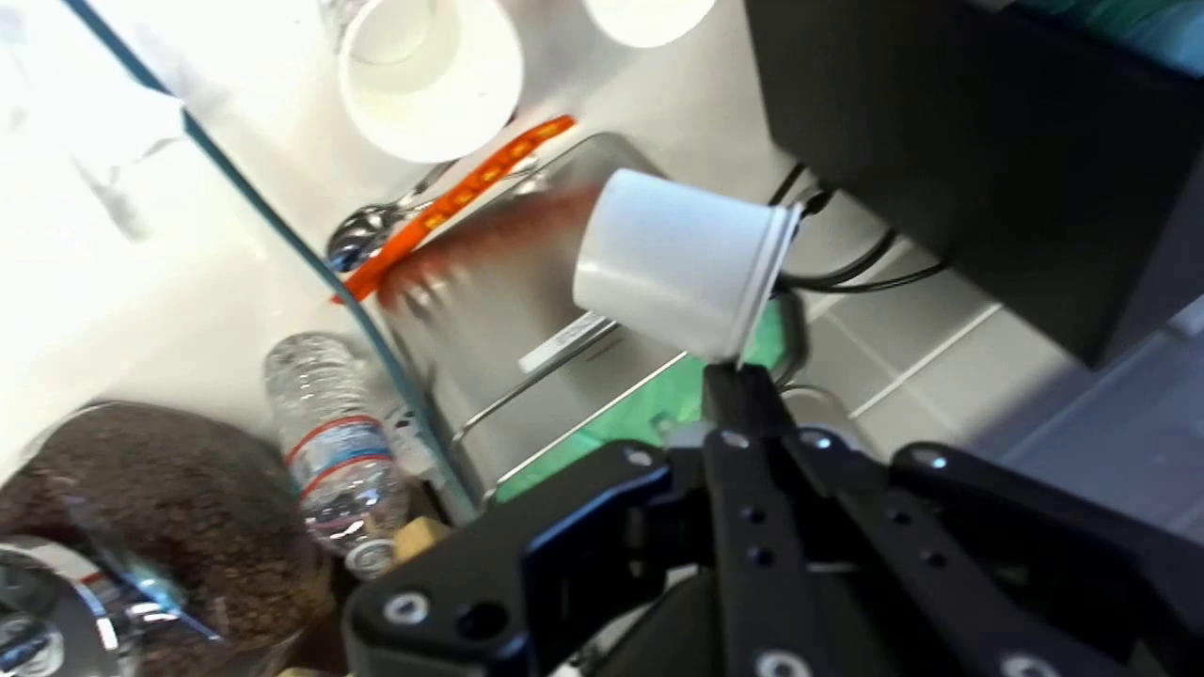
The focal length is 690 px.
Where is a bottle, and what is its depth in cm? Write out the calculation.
Location: (344, 471)
Edges: (290, 472), (385, 436)
Size in pixels = sqrt((385 - 290)^2 + (472 - 436)^2) = 102 px
Physical size: about 6.5 cm
Depth = focal length * physical size / size in pixels = 690 * 6.5 / 102 = 44.0 cm
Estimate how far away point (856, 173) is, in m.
0.538
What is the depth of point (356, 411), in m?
0.474
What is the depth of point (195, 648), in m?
0.451
